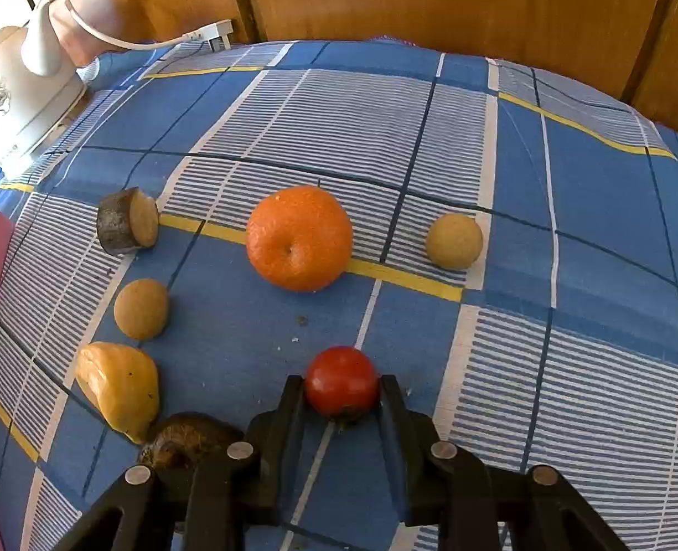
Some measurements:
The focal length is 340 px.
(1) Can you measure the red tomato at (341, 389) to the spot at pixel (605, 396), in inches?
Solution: 4.5 in.
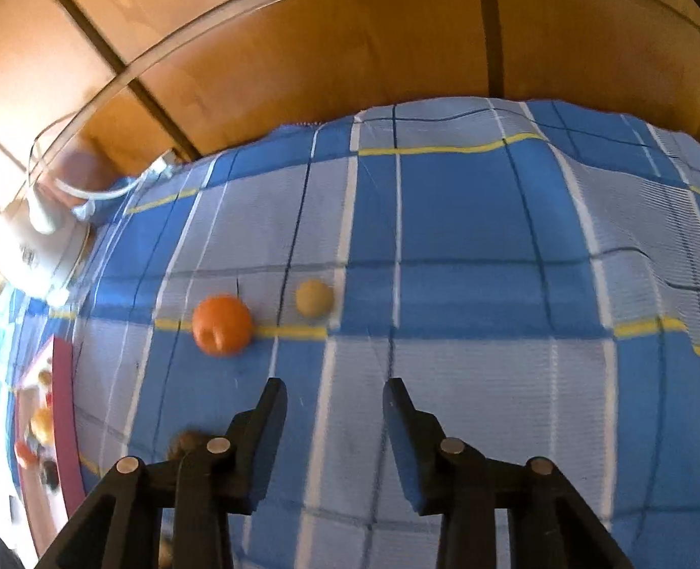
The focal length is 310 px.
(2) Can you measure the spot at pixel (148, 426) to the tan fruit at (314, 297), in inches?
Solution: 6.9 in.
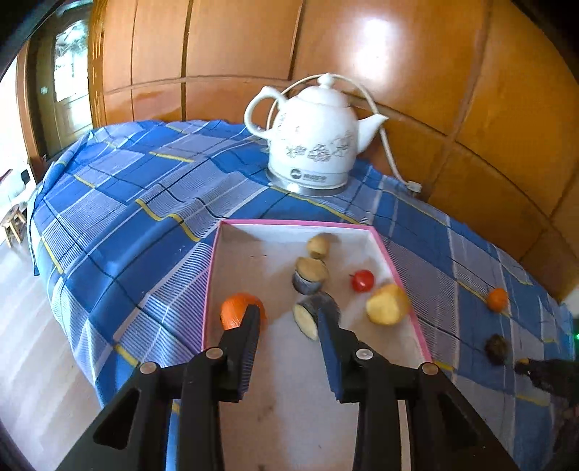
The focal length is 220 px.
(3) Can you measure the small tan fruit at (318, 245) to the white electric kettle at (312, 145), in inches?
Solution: 6.2 in.
